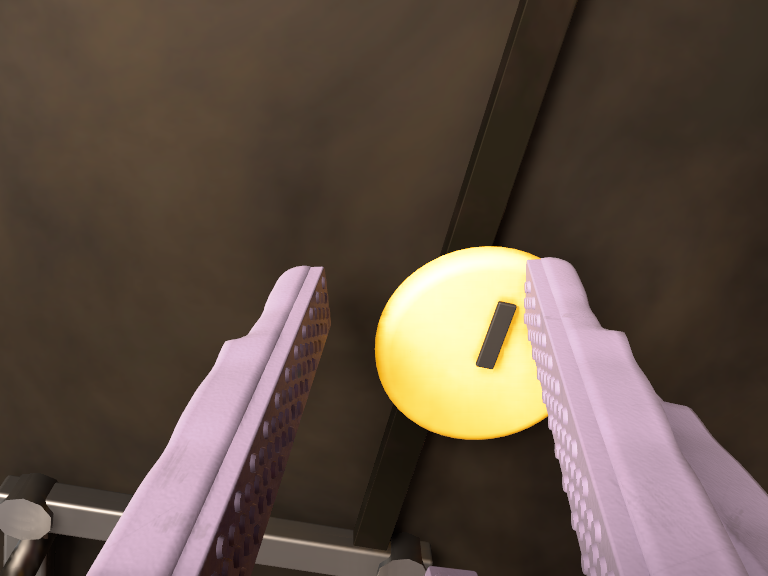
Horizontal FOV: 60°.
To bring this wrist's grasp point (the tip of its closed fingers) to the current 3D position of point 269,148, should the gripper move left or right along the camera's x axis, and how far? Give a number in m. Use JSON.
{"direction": "left", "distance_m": 0.041}

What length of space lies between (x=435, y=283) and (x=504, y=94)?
0.165 ft

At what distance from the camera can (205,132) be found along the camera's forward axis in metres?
0.175

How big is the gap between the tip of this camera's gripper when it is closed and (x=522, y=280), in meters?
0.026

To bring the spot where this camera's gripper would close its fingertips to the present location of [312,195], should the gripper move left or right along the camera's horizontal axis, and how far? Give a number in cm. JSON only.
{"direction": "left", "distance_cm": 3.0}

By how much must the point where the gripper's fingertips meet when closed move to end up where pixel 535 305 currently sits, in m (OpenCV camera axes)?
(0.023, 0.003, -0.022)

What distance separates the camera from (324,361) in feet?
0.677

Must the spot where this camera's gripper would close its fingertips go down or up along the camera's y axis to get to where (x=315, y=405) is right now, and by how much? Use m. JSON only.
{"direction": "down", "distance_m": 0.036}

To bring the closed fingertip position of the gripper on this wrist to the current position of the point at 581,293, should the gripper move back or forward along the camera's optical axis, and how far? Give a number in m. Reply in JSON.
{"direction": "back", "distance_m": 0.025}

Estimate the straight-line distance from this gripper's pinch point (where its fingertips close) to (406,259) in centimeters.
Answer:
2.7

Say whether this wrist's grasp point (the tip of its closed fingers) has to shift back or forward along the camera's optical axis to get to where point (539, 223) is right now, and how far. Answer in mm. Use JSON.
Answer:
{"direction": "forward", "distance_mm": 21}

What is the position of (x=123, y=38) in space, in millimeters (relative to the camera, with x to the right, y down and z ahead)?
(-64, -61, 164)

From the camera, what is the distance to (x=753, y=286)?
201 mm

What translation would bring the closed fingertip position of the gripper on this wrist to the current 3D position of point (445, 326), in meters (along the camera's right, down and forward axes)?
(0.006, 0.009, 0.010)

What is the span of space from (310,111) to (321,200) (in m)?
0.024

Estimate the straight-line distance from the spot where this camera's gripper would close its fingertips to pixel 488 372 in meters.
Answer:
0.033

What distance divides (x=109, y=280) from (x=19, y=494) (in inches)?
3.14

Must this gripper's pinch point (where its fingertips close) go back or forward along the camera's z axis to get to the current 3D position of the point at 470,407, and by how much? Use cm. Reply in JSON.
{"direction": "forward", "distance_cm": 2.1}

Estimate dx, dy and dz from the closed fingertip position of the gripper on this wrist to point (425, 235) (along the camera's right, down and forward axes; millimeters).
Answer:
(1, -16, 22)

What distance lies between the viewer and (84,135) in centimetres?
17.4
